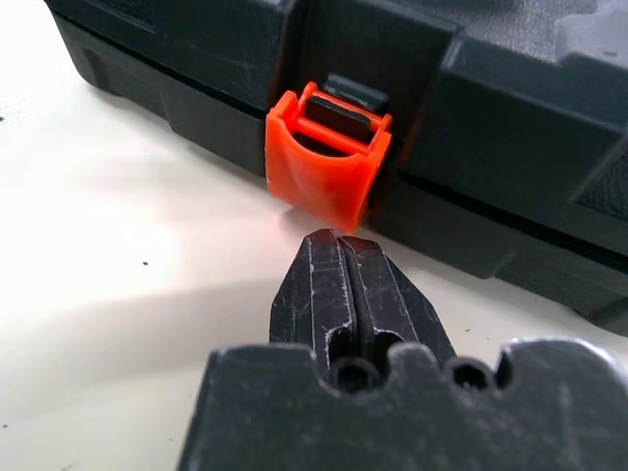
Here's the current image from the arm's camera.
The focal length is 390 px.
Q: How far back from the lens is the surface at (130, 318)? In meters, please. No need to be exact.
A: about 0.09m
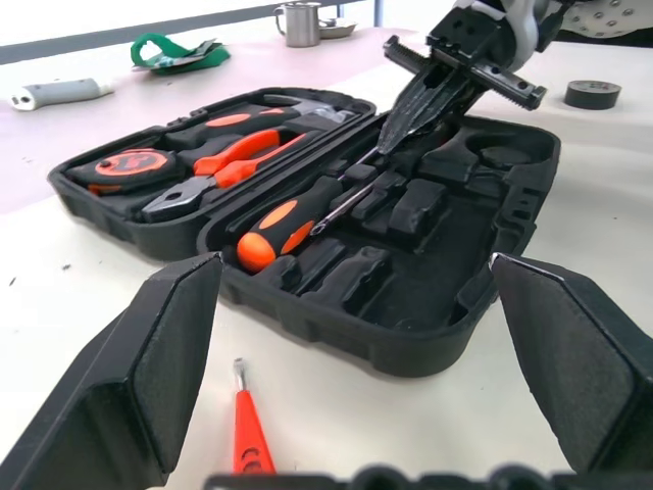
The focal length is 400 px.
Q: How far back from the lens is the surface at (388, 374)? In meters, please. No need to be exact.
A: about 0.16m
